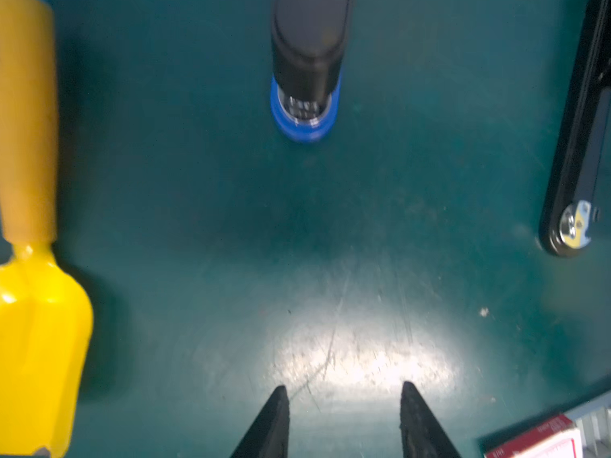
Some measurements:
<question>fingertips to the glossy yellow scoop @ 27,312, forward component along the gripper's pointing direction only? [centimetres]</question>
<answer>4.7</answer>
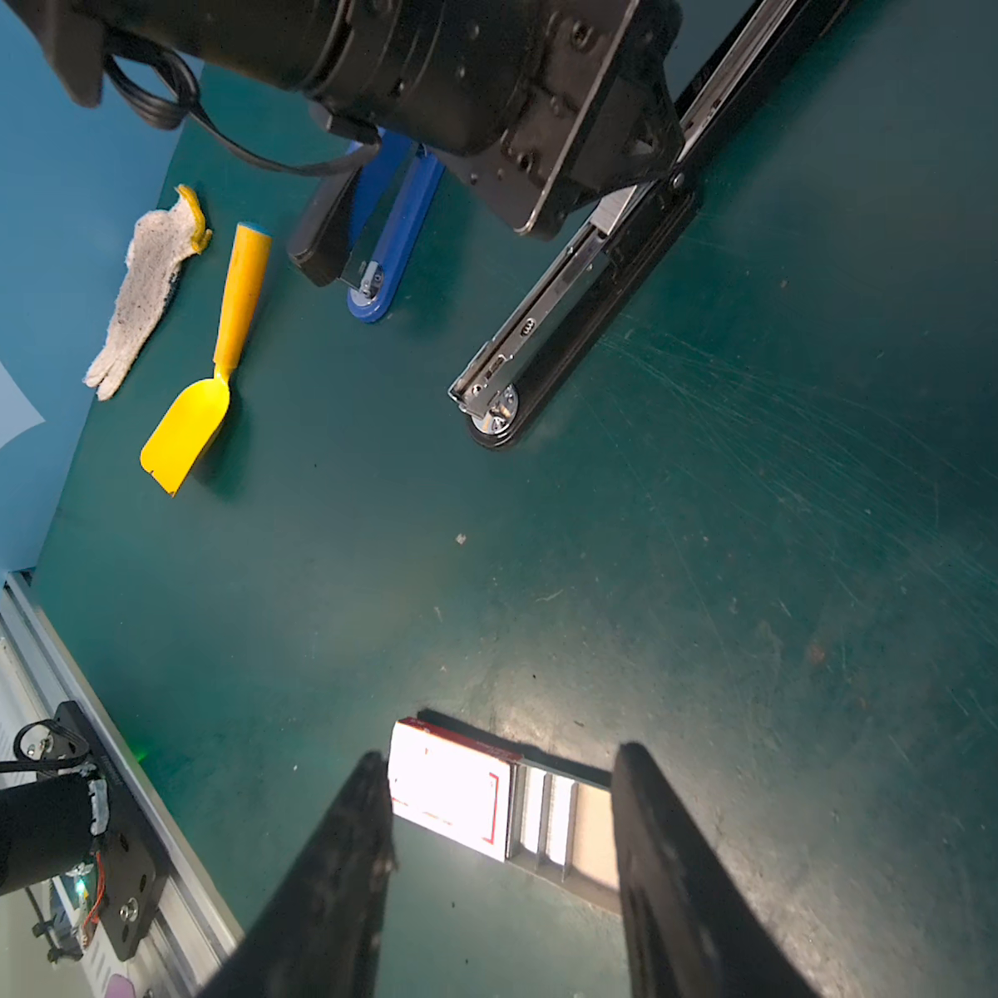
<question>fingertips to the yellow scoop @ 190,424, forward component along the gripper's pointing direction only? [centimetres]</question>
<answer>33.9</answer>
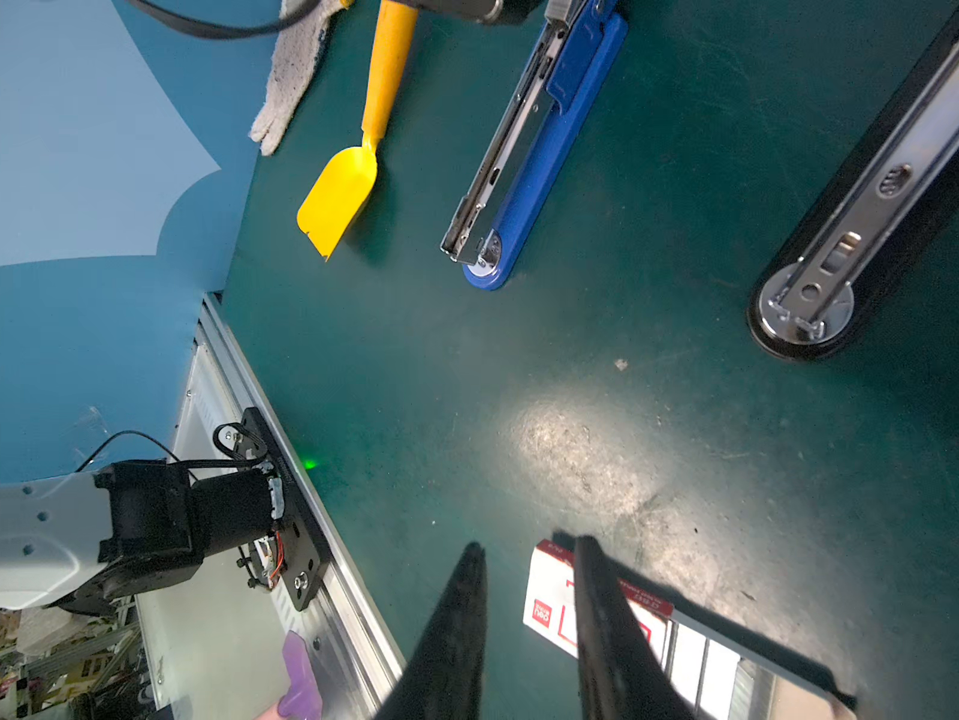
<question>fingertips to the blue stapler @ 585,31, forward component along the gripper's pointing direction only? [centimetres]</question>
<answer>17.5</answer>
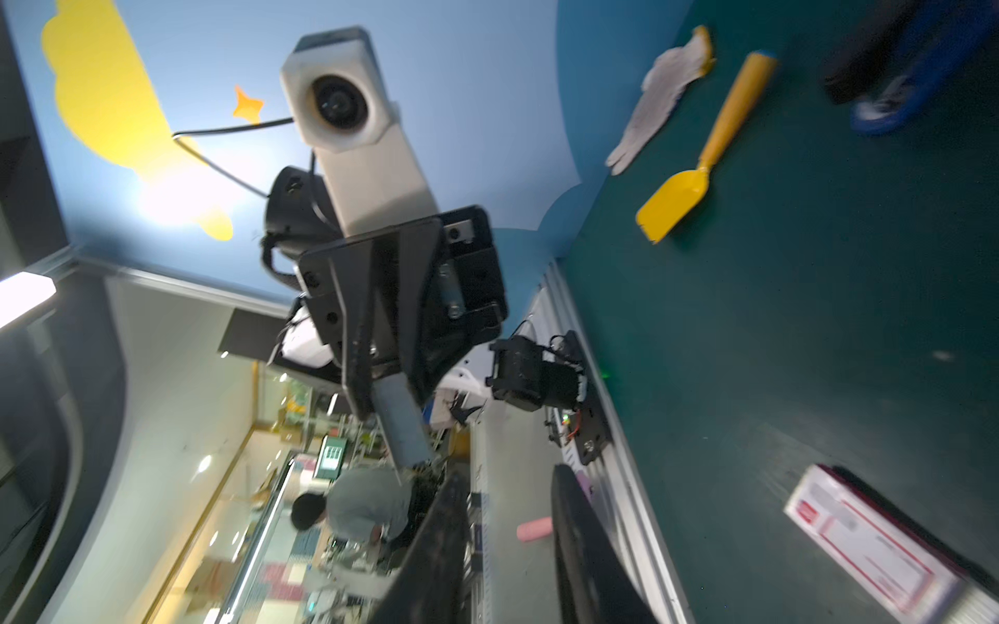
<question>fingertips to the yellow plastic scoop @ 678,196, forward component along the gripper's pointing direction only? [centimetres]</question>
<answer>35.5</answer>
